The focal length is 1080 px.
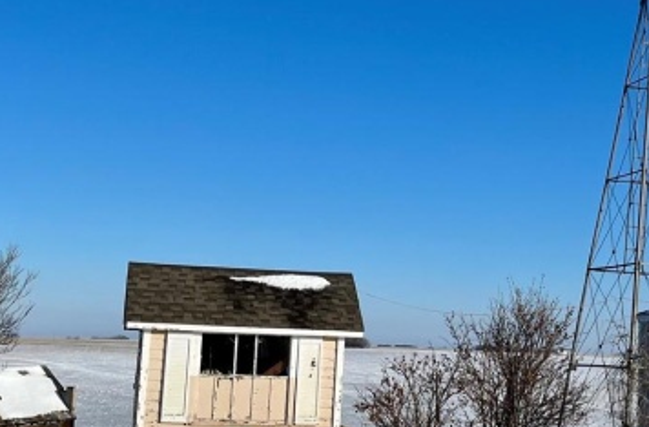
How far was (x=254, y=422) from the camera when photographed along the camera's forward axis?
14913 millimetres

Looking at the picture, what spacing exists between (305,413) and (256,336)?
1.25 m

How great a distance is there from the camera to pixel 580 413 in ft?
54.2

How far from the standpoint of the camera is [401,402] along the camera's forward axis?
1617cm

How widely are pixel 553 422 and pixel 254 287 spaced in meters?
4.99

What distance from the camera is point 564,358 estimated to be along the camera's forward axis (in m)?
16.4

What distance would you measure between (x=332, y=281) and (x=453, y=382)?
7.75ft

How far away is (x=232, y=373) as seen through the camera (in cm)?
1504

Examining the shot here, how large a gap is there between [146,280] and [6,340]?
196 inches

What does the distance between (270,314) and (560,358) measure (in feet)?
15.0

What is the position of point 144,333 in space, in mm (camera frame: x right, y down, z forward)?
(-2380, 1608, 14883)

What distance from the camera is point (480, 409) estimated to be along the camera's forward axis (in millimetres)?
16207

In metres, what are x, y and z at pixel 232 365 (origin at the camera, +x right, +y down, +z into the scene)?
(-1.24, 2.10, 15.10)

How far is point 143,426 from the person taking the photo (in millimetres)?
14754

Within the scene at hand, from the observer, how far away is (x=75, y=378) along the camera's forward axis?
53006 millimetres

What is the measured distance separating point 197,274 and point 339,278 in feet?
6.92

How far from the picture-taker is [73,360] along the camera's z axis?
229 feet

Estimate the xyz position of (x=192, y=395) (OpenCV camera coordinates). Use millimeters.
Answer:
(-1749, 2448, 14849)
